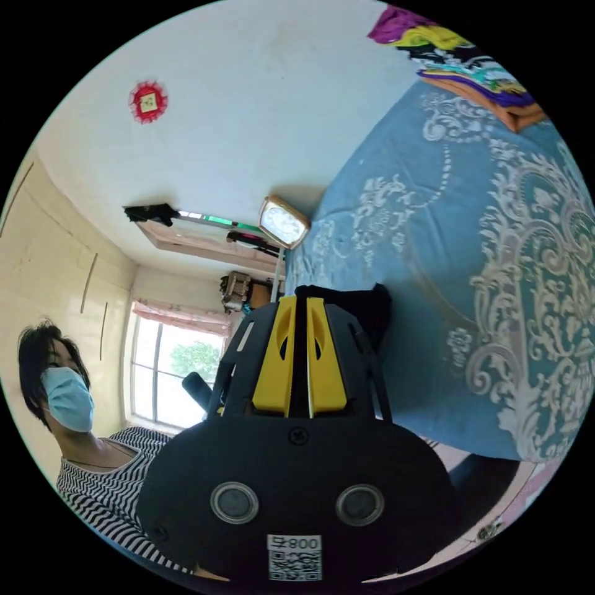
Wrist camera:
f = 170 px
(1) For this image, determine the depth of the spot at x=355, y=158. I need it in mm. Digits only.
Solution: 693
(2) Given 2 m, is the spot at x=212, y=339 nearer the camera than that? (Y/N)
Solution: N
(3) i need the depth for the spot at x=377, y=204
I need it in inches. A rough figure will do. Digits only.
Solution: 21
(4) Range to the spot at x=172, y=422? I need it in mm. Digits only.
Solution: 3083
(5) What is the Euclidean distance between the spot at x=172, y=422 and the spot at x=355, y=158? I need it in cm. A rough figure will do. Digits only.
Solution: 569
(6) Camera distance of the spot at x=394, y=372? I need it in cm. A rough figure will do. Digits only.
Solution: 35
